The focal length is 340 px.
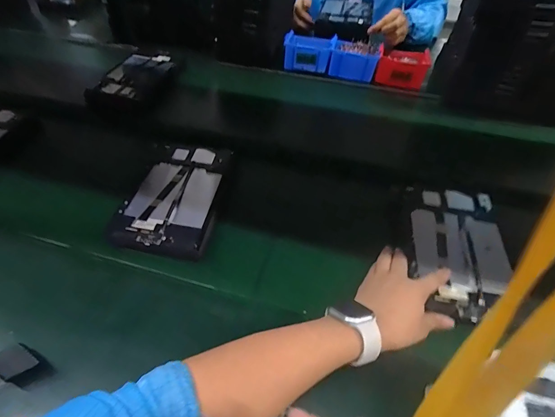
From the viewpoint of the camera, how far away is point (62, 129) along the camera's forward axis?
726mm

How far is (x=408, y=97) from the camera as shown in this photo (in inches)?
34.39

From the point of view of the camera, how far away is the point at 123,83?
780mm

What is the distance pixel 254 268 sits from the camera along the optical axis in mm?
493

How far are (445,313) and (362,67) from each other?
0.631 metres

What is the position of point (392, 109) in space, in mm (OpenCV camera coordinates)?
(298, -257, 900)

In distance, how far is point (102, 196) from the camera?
871 millimetres

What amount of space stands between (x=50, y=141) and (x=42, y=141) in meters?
0.019

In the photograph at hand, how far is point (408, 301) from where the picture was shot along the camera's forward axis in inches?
16.77

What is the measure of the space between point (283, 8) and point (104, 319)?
84.1 centimetres

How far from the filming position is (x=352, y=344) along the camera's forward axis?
0.352 metres

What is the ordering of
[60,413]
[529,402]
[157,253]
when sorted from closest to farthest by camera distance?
[60,413]
[529,402]
[157,253]

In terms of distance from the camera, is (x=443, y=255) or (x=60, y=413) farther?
(x=443, y=255)

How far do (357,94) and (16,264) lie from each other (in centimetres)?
83.0

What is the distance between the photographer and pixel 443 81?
0.869 metres

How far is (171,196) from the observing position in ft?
1.818

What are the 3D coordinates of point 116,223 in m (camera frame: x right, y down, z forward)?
(-0.249, 0.023, 0.502)

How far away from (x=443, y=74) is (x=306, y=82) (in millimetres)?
336

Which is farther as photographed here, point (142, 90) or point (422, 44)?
point (422, 44)

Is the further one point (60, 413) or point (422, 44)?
point (422, 44)

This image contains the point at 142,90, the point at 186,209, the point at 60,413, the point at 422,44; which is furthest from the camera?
the point at 422,44

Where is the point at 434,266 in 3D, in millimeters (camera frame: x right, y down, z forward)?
(223, 82, 497)
